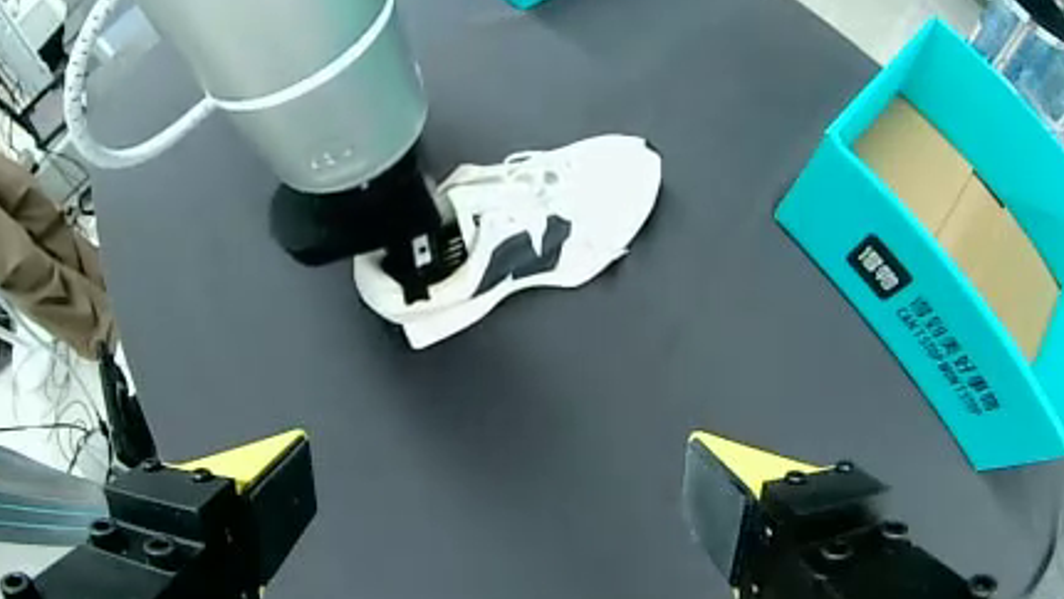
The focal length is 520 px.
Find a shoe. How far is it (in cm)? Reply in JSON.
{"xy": [548, 219], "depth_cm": 42.3}
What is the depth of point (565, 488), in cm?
39.6
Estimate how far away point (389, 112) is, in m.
0.232
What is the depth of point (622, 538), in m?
0.373
